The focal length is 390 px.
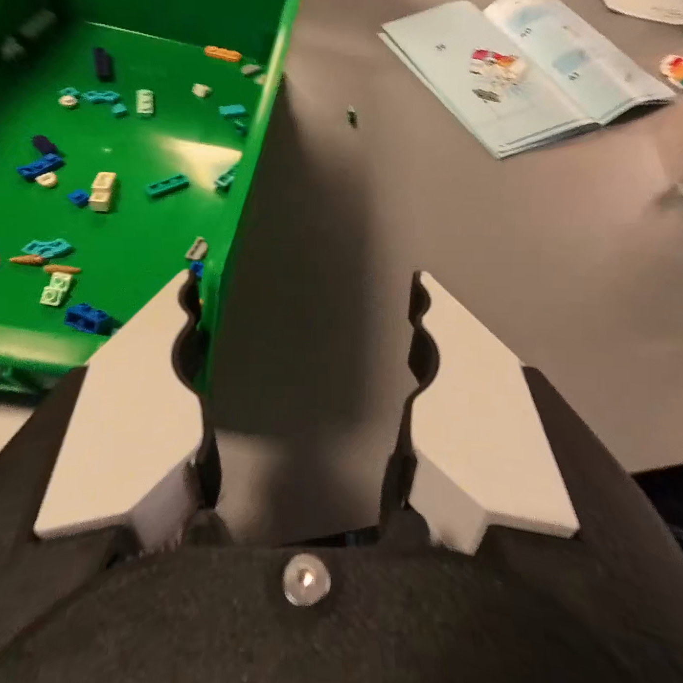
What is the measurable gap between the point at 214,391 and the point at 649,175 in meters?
0.38

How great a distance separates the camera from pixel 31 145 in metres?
0.21

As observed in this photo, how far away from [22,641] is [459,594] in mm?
53

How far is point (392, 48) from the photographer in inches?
13.23

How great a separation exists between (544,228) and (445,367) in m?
0.23

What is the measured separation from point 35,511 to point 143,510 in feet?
0.05

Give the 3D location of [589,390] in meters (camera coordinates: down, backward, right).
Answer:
(0.025, -0.230, 0.134)

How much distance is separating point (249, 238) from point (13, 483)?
7.03 inches

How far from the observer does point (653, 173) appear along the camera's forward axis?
33.5 cm

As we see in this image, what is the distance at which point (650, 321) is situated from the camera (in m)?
0.26

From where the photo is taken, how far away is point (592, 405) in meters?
0.23

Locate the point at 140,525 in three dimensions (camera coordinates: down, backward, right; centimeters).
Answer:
(2.8, -6.1, -3.2)

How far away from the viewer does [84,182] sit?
0.21 meters

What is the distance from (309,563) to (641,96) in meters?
0.47

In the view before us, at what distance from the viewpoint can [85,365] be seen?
0.284 ft

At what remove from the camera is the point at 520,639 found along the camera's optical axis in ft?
0.16

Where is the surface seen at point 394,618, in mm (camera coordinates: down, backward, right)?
(32, -50, 6)

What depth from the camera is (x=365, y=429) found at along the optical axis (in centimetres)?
19.1
